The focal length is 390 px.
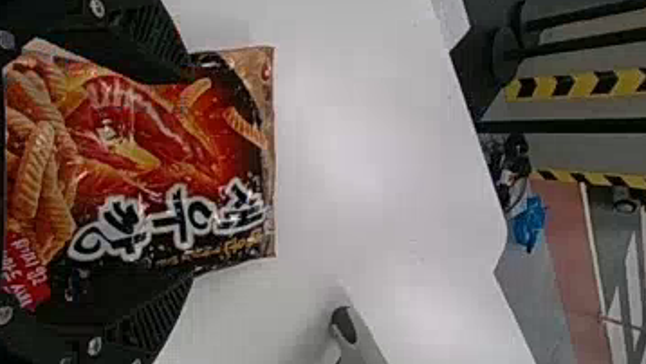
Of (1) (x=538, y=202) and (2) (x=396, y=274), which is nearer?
(2) (x=396, y=274)

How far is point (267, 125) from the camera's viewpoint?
0.303m

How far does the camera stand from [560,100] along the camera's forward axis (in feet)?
6.927

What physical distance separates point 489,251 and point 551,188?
274.7cm

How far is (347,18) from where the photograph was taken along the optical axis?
39.1 centimetres

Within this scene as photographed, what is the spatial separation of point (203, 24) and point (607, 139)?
7.896 ft

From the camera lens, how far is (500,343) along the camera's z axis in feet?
2.574

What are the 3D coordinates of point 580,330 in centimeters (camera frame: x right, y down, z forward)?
(258.8, 150.2, 386.4)

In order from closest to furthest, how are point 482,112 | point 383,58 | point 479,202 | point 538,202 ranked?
point 383,58 → point 479,202 → point 482,112 → point 538,202

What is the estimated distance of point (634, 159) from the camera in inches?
80.02

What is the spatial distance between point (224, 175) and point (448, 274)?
0.405 m

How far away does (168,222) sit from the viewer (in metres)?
0.257

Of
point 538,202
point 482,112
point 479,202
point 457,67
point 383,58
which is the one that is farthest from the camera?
point 538,202

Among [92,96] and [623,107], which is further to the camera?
[623,107]

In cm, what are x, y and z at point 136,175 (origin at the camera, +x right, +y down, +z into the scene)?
(-11.4, -0.4, 24.2)

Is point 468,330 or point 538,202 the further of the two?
point 538,202

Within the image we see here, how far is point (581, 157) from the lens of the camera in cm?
221.6

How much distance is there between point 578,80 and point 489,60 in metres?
0.450

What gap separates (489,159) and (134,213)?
222.3 cm

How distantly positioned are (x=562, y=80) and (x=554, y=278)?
1.906m

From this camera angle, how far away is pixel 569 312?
357.1 cm

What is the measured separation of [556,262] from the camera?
3192mm

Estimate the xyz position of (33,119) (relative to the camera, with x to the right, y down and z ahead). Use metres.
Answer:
(-0.149, -0.032, 0.203)
